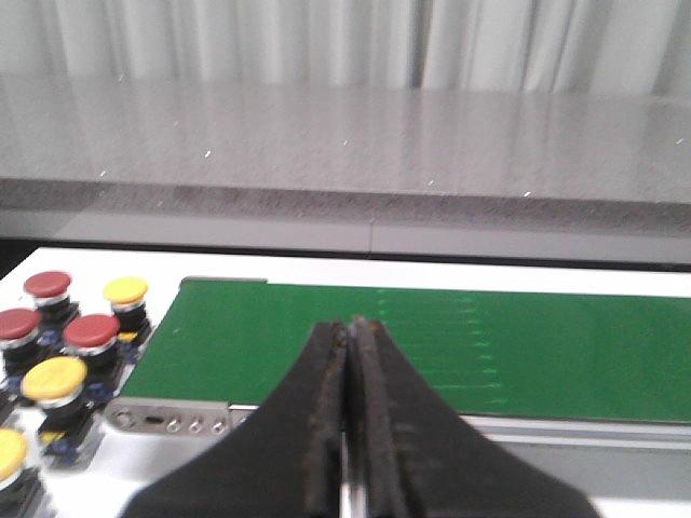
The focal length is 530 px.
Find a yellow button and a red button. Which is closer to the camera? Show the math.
Yellow button: pixel (13, 442), depth ≈ 30.6 cm
Red button: pixel (17, 323), depth ≈ 40.6 cm
Comparison: 30.6 < 40.6
Answer: yellow button
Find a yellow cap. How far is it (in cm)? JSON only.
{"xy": [56, 377], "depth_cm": 35.5}
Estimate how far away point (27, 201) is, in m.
0.64
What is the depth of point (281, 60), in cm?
108.3
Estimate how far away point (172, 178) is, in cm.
62.2
